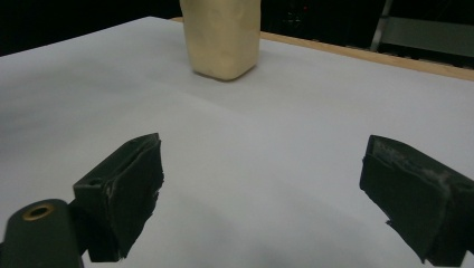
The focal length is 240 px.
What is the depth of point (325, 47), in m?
0.47
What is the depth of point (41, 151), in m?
0.23
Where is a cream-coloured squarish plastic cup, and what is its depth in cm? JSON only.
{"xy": [221, 20], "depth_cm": 27.5}
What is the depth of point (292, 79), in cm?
33.2
